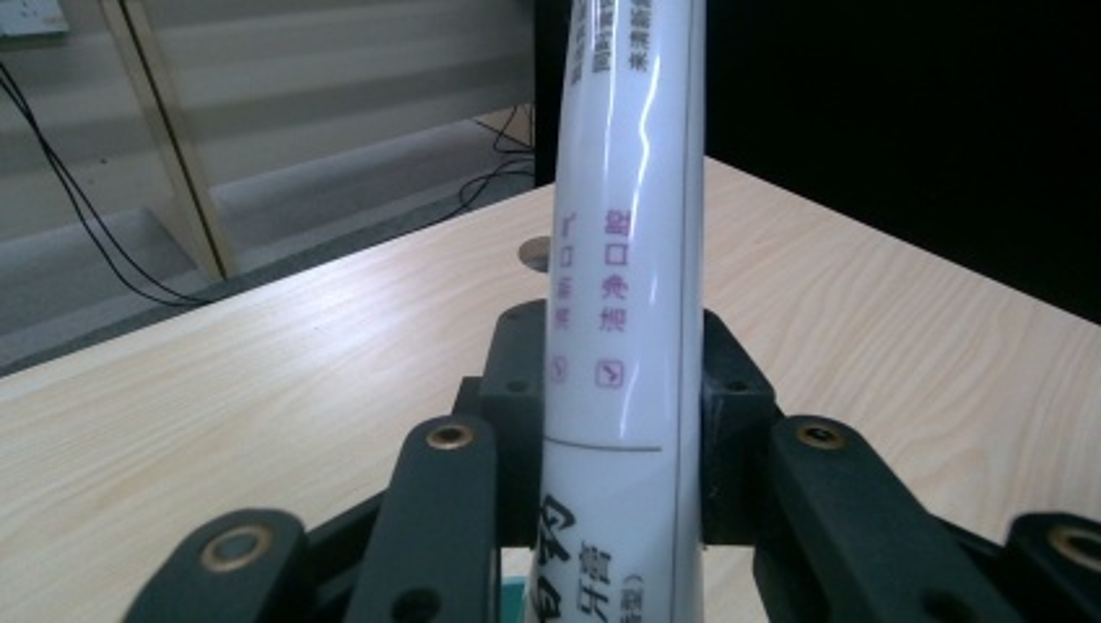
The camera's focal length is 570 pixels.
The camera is 0.23 m above the tabletop.
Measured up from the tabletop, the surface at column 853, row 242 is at 0.00 m.
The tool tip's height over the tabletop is 0.15 m.
